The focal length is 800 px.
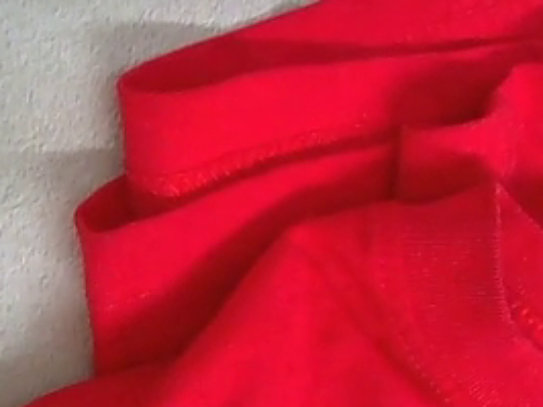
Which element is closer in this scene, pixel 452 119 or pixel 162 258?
pixel 162 258

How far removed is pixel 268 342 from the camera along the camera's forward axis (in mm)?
146

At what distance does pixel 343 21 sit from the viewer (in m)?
0.153

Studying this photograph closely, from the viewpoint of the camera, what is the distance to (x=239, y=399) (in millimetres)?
145

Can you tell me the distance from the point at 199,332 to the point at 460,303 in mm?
50

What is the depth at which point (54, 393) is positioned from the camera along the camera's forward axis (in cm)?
13.8

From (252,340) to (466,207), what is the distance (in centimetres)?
4.7

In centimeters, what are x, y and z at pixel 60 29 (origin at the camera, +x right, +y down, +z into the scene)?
(-3.3, -2.7, 13.0)

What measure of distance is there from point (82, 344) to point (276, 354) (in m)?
0.034

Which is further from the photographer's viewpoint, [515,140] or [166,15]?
[515,140]

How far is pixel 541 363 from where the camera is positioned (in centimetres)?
15.9

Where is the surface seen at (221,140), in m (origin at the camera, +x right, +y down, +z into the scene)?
(-0.008, -0.011, 0.139)

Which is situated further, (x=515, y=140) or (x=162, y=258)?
(x=515, y=140)

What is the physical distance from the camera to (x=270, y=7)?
14.7 centimetres

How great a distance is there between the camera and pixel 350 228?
5.87 inches

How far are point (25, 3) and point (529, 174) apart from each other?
4.42 inches

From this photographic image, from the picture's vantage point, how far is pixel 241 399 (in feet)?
0.476

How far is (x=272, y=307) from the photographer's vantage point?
5.76 inches

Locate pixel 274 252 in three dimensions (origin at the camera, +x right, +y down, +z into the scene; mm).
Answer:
(1, 9, 146)

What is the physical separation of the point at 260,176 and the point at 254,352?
0.032 m

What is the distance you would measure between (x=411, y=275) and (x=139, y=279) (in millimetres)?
50
